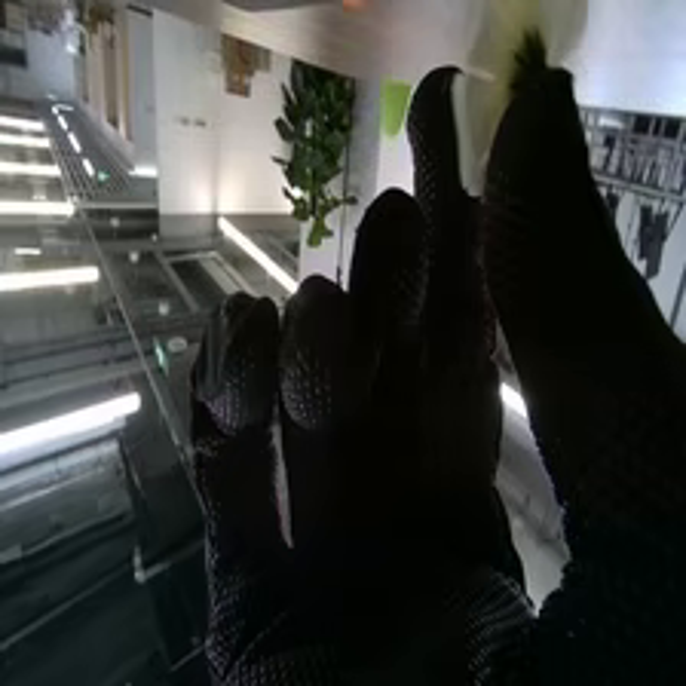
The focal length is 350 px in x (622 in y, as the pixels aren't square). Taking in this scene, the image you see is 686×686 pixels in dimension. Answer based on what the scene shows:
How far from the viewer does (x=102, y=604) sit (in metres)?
2.50

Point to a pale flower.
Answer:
(494, 96)

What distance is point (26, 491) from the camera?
285.0 cm

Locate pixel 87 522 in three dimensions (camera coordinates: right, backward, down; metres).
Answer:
(-2.126, -2.816, 0.832)

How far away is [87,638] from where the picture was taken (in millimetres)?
2365

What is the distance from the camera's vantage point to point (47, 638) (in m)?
2.31

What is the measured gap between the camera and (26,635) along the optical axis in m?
2.30

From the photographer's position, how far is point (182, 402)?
3.77 meters

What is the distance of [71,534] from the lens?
2.73 meters

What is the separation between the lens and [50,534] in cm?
269.0

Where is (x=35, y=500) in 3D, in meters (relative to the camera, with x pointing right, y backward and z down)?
(-2.555, -2.823, 0.734)
